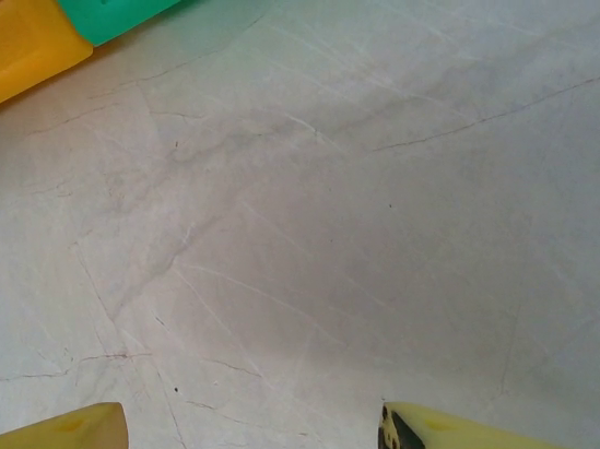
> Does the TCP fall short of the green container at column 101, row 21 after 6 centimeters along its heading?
yes
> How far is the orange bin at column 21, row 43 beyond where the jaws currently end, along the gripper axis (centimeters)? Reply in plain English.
Depth-wise, along the approach, the orange bin at column 21, row 43 lies in front of the fingers by 11.7 centimeters.
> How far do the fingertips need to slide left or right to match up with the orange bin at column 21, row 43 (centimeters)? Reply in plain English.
Measured sideways from the fingers, the position of the orange bin at column 21, row 43 is 8.9 centimeters left.
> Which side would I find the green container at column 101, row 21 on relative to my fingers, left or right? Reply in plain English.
The green container at column 101, row 21 lies to the gripper's left.
